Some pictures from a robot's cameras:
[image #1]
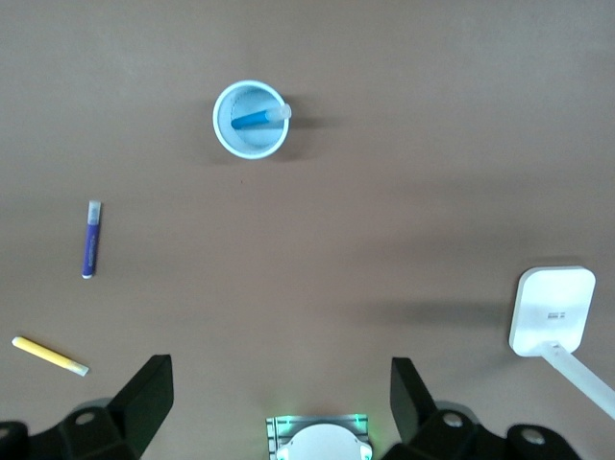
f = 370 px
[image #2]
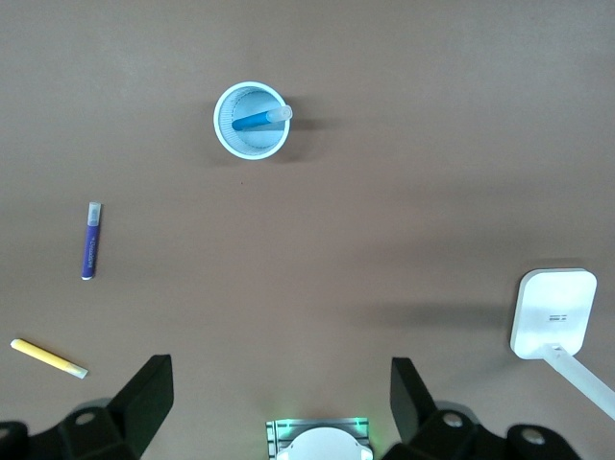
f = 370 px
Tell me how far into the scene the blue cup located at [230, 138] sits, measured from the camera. 48.2 centimeters
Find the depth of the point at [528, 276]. 61.0 centimeters
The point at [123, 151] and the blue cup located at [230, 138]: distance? 18.6 centimeters
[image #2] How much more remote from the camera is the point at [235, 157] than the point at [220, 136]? 10.0 centimeters
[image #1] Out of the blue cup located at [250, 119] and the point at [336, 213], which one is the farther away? the point at [336, 213]
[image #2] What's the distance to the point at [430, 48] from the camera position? 50.8 centimeters
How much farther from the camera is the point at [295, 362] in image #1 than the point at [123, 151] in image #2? 12.3 centimeters
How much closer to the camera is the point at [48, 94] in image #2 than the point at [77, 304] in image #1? 10.8 centimeters
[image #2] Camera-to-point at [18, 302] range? 62.3 centimeters
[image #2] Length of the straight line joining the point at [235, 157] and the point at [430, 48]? 31.5 centimeters
